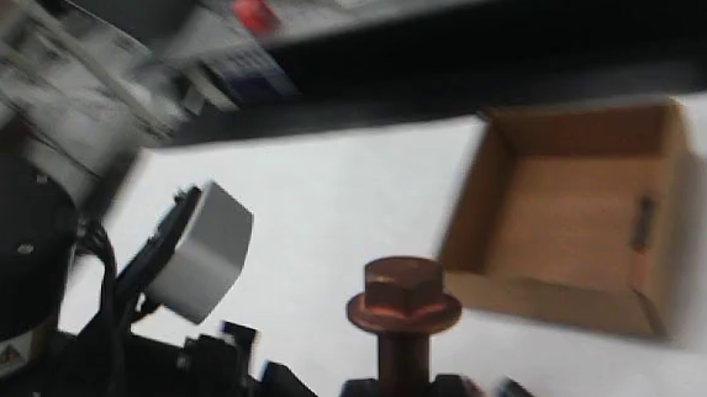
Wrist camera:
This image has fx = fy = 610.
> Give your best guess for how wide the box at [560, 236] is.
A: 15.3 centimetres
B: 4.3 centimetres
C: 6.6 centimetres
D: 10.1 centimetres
A
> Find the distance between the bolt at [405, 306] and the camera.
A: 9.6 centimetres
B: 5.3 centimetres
A
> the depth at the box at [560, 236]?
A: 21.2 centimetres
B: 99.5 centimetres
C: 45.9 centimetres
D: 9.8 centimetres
C
